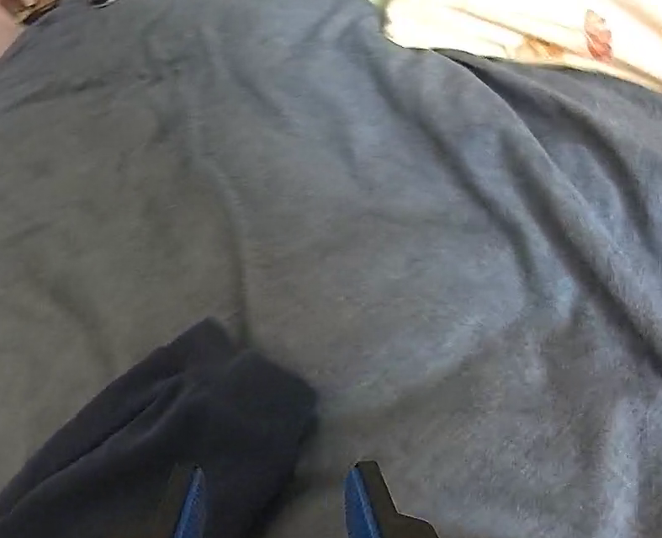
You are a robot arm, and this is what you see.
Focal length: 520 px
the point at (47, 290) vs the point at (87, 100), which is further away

The point at (87, 100)

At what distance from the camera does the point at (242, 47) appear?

Approx. 0.479 meters

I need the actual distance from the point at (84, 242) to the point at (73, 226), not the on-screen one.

Approx. 0.039 meters

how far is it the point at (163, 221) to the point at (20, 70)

Approx. 0.832 meters

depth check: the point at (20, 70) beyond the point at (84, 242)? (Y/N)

Y

